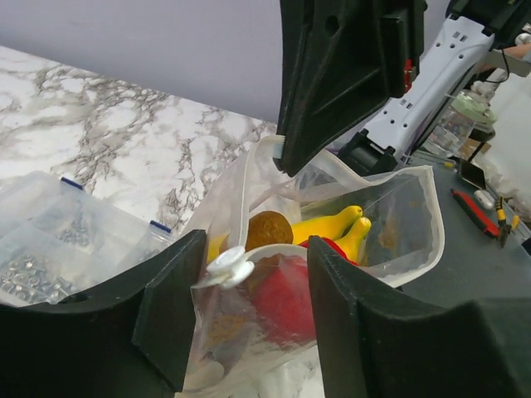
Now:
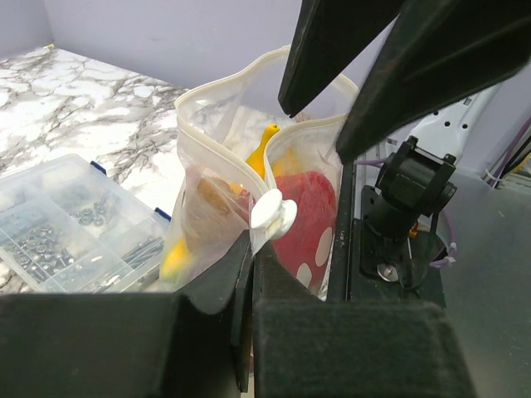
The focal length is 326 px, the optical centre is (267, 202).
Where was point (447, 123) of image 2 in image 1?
[392, 121]
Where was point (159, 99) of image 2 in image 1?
[95, 94]
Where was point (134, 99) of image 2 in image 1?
[66, 95]
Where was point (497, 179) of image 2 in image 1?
[408, 156]
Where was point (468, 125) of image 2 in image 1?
[407, 125]
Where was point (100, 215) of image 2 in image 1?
[83, 234]
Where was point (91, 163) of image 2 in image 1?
[63, 180]
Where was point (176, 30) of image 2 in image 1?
[103, 15]
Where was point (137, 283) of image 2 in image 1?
hidden
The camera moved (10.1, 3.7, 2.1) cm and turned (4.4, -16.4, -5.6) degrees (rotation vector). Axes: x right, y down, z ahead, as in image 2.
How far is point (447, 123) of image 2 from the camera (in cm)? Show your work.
Match in image 1: (392, 121)
Lens distortion: small
Without the rotation = (392, 121) rotated by (-4.4, 16.4, 5.6) degrees = (520, 155)
Shift in x = 520 - 447 = 73 px
Pixels from centre = 520 - 267 = 253 px
Depth = (focal length × move right - pixels from centre × move ahead) / shift = (326 × 10.1 - 253 × 2.1) / 73 = (3292.6 - 531.3) / 73 = 2761.3 / 73 = 37.8 cm
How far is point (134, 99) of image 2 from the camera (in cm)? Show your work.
Match in image 1: (66, 95)
Lens distortion: small
Without the rotation = (66, 95) rotated by (-4.4, 16.4, 5.6) degrees = (189, 120)
Shift in x = 189 - 134 = 55 px
Pixels from centre = 189 - 267 = -78 px
Depth = (focal length × move right - pixels from centre × move ahead) / shift = (326 × 10.1 - (-78) × 2.1) / 55 = (3292.6 - (-163.8)) / 55 = 3456.4 / 55 = 62.8 cm
